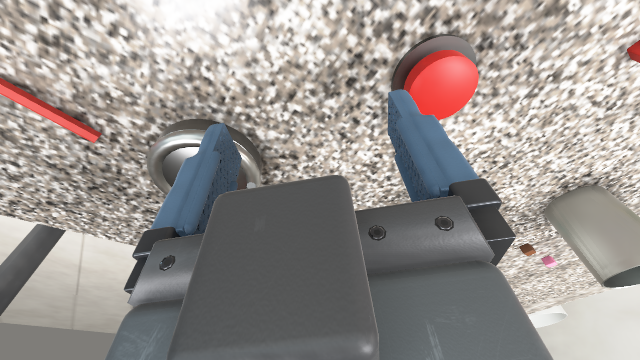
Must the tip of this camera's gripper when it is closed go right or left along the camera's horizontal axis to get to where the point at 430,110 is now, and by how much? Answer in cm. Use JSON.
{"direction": "right", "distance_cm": 10.2}

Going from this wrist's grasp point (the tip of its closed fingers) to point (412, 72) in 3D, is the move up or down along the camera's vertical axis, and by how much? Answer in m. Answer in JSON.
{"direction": "up", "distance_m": 0.056}

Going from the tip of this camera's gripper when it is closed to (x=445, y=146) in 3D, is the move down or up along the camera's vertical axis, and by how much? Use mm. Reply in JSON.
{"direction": "down", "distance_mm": 18}

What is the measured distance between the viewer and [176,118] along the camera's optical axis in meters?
0.244

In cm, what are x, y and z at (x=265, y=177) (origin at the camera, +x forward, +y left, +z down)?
(30.5, 6.5, -0.3)

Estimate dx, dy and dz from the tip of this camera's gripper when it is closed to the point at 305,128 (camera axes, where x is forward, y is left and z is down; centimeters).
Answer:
(10.5, 0.8, -2.1)

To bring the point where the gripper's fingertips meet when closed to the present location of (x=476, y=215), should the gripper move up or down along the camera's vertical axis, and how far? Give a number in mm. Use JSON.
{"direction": "down", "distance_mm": 43}

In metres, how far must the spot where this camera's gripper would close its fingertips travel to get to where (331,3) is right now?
0.103

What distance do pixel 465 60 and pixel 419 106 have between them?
4.5 cm

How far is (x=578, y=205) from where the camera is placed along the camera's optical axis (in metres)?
0.337

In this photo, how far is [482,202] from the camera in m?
0.080

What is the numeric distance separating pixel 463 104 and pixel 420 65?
52 millimetres

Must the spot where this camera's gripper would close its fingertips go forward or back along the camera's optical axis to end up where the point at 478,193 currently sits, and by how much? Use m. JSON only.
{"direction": "back", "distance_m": 0.073}

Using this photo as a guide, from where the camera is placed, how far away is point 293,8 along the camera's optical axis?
187mm

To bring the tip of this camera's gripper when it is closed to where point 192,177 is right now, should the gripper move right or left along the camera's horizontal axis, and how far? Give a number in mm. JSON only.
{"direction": "left", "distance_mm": 51}

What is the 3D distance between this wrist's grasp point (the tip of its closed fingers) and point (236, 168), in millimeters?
51

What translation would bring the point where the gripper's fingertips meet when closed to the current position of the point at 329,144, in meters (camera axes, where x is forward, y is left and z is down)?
(0.121, -0.017, -0.007)

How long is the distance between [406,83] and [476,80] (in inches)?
2.12

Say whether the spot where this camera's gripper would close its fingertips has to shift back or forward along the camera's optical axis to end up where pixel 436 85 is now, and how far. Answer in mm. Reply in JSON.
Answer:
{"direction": "forward", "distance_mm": 48}

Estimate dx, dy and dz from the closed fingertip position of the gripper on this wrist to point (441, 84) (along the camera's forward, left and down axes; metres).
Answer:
(0.048, -0.104, -0.044)
